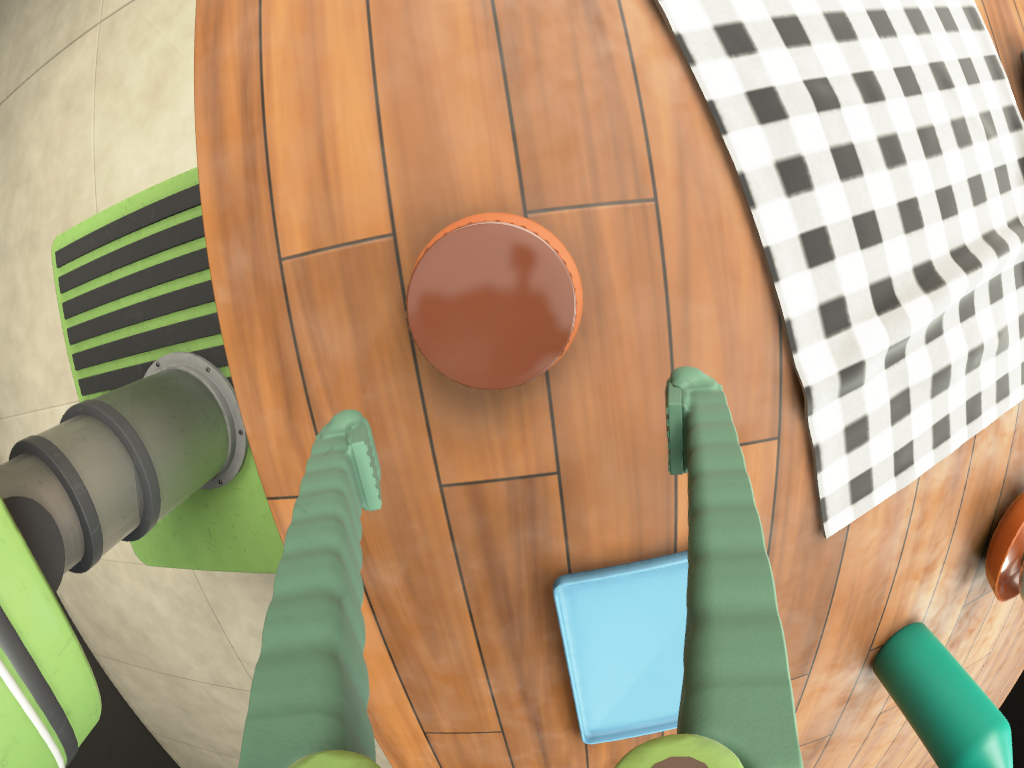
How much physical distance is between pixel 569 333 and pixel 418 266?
7.8cm

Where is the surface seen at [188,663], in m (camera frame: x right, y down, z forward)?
(-1.281, 1.106, 1.396)

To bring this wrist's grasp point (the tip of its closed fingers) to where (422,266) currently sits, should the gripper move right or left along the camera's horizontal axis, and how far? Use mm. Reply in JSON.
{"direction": "left", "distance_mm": 46}

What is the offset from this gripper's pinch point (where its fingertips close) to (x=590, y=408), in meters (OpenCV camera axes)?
(0.046, -0.006, 0.072)

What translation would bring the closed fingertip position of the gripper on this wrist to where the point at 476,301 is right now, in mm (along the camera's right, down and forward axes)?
(-20, -60, -7)

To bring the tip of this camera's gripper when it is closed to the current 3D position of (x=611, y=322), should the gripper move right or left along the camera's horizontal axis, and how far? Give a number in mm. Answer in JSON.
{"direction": "right", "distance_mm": 57}

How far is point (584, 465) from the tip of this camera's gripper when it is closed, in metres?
0.10

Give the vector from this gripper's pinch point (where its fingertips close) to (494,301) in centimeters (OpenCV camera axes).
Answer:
(-1.2, -6.0, -0.8)

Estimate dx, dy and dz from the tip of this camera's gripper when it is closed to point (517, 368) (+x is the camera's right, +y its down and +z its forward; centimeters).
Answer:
(-0.1, -2.9, 0.0)

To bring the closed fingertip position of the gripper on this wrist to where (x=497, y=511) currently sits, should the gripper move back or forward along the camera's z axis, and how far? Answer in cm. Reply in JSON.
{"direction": "forward", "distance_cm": 9.2}

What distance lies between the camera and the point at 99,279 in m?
0.52

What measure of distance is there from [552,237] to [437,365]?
0.09 meters

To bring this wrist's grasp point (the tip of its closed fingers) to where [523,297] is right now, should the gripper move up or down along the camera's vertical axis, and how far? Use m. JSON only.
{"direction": "up", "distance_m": 0.062}

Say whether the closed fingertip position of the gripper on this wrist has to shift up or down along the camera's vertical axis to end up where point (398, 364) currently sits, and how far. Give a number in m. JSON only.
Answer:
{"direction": "up", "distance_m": 0.033}

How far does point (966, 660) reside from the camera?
15.36 inches

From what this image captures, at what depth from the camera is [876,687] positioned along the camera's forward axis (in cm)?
38.8

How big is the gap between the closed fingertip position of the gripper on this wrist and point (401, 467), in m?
0.12

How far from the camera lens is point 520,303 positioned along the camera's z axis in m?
0.23

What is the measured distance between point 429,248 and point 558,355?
0.261 ft

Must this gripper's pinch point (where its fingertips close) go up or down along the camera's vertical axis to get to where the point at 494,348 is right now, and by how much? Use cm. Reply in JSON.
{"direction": "up", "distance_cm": 3.8}
